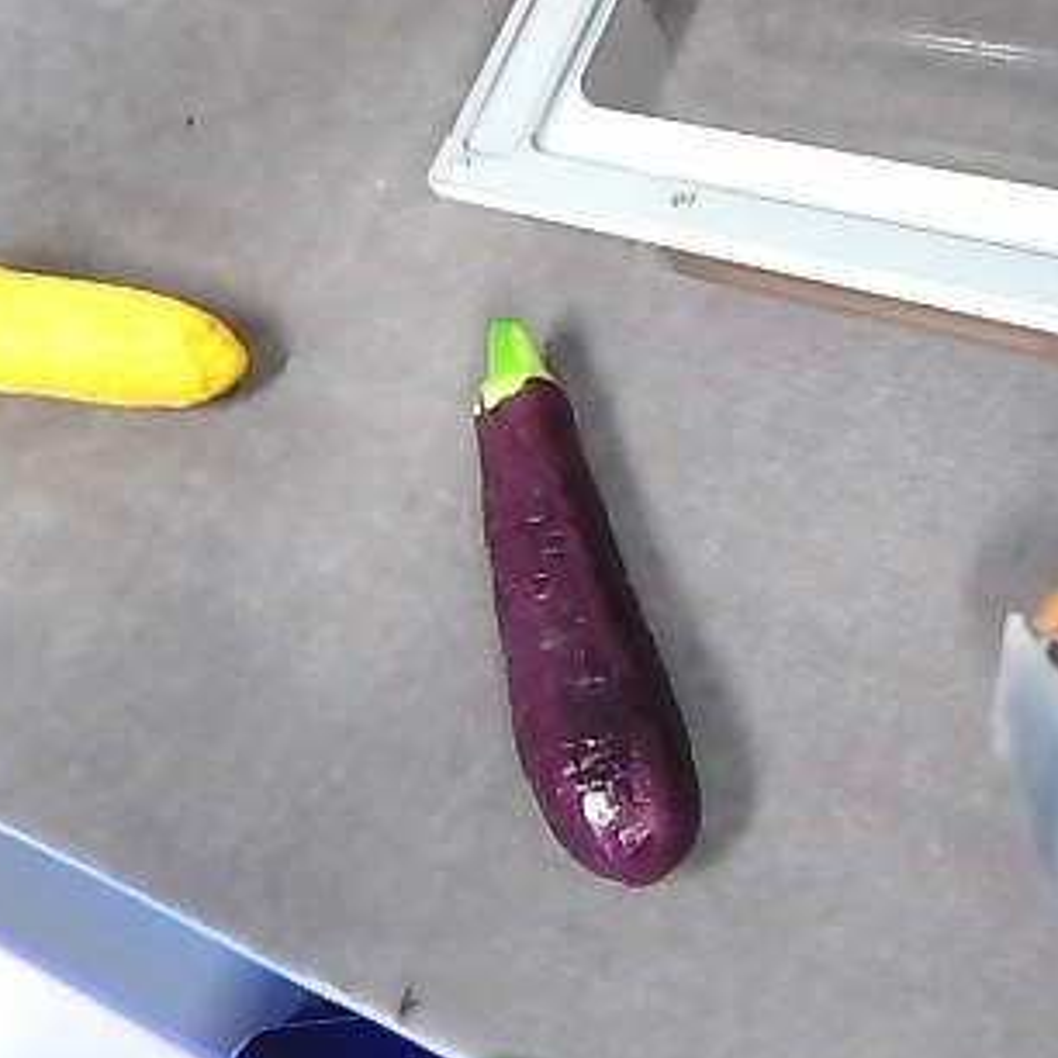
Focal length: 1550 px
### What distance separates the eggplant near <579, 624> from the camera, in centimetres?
About 42.7 cm from the camera.

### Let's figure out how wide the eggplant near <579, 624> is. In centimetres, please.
That'd be about 3.8 cm.

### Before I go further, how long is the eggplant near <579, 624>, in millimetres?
around 158 mm

